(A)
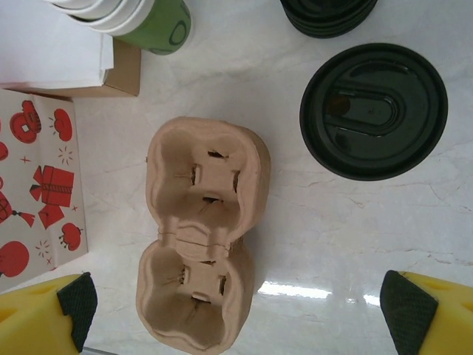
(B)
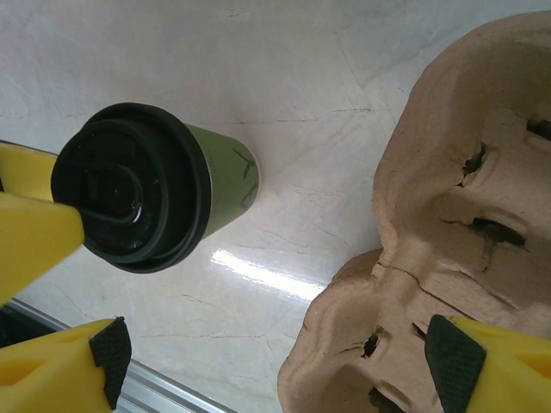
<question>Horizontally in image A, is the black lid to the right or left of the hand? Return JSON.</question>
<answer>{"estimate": "right"}</answer>
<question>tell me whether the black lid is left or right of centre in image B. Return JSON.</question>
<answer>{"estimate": "left"}</answer>
